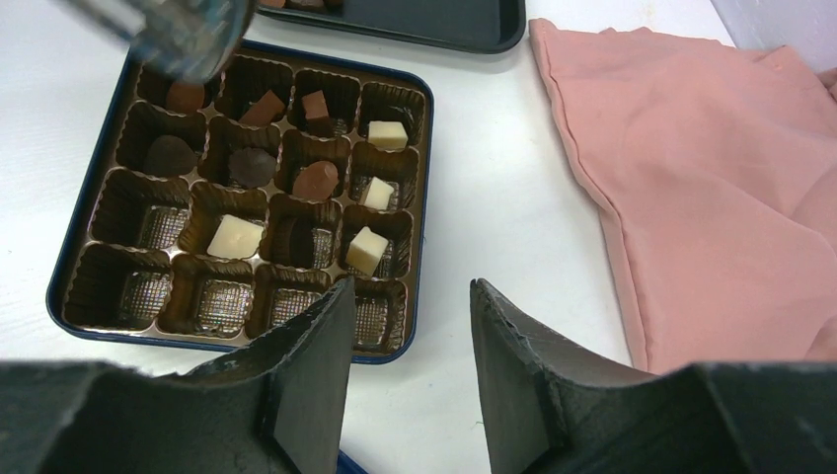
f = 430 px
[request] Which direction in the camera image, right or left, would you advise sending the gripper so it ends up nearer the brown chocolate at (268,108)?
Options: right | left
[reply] left
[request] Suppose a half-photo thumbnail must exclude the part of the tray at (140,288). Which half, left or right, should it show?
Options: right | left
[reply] right
